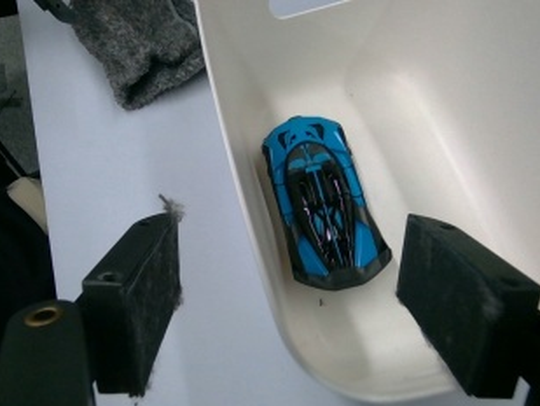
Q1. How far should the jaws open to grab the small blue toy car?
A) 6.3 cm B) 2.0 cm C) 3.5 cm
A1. A) 6.3 cm

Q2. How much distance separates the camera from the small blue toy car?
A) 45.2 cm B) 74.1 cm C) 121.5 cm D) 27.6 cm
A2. D) 27.6 cm

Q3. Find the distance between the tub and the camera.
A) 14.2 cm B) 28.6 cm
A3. B) 28.6 cm

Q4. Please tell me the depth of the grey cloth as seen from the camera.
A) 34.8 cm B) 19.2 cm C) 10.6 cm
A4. A) 34.8 cm

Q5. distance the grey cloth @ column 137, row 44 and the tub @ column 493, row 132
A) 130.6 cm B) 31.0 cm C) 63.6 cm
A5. B) 31.0 cm

